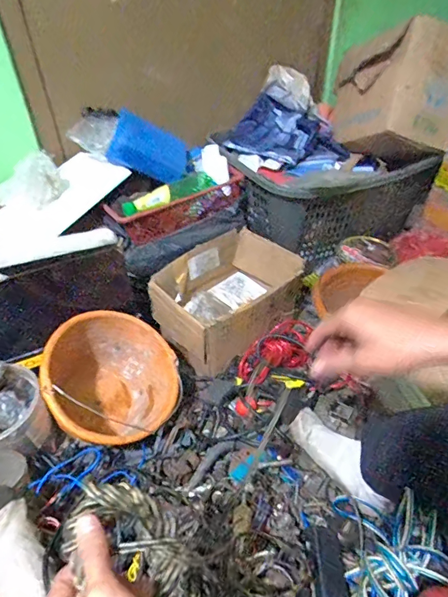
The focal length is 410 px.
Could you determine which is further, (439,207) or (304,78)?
(304,78)

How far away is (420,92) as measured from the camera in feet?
3.458

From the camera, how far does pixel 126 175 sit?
3.103ft

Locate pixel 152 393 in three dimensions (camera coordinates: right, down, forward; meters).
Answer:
(-0.147, 0.194, 0.842)

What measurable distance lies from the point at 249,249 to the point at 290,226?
12.2 cm

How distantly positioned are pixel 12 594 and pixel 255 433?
44.3 centimetres

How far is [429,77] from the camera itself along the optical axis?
0.990m

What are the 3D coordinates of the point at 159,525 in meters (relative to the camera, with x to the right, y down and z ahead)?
(-0.052, 0.185, 0.335)

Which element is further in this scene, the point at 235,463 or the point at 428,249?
the point at 428,249

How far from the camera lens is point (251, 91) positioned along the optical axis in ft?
3.776

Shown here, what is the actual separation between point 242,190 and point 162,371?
479mm

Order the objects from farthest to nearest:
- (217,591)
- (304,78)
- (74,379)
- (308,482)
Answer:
(304,78) → (74,379) → (308,482) → (217,591)

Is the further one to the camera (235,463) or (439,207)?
(439,207)

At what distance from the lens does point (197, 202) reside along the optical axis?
0.975m

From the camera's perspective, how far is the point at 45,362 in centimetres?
72.0

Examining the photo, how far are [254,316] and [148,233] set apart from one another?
0.316 meters

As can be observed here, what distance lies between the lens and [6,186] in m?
0.829

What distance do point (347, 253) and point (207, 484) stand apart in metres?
0.653

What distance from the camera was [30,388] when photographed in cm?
78.6

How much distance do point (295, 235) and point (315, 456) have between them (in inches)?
21.41

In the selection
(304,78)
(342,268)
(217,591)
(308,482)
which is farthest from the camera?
(304,78)

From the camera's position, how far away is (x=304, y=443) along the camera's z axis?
0.749 m

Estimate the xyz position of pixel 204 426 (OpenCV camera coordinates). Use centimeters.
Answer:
(-3.9, 25.9, 83.2)
